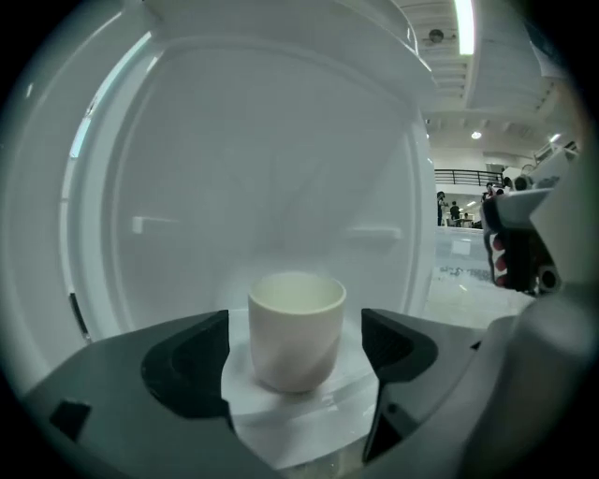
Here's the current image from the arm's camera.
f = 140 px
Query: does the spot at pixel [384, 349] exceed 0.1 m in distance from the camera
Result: no
